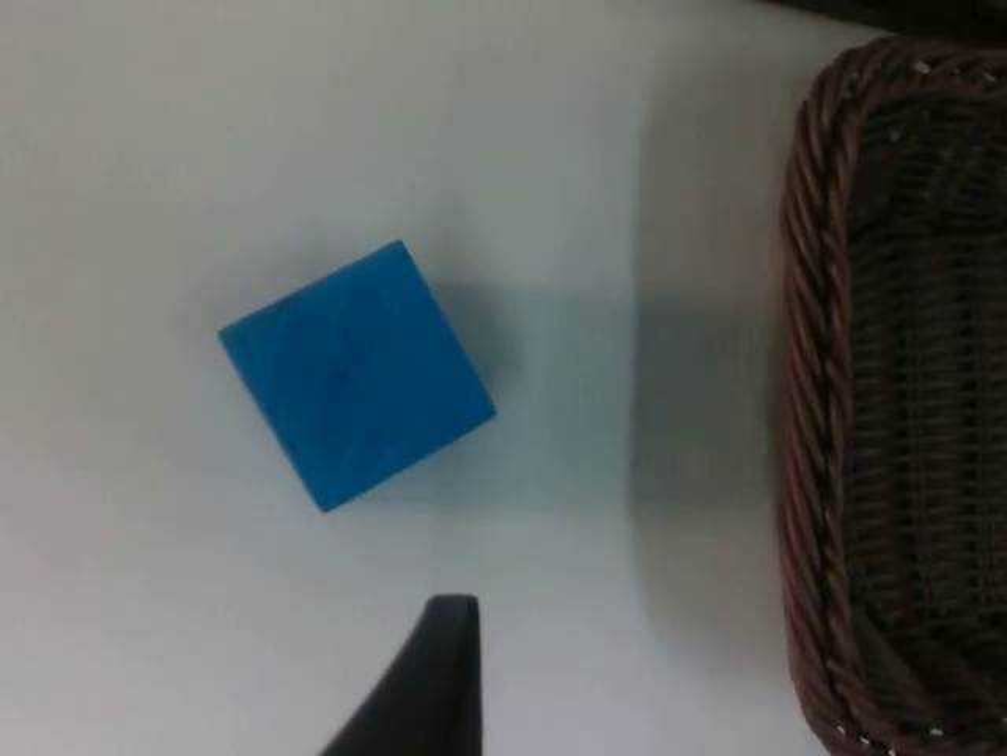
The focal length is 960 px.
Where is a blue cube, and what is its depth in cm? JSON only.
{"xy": [356, 372], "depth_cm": 23.1}
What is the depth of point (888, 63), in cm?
25.5
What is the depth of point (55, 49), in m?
0.265
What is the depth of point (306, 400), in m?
0.228
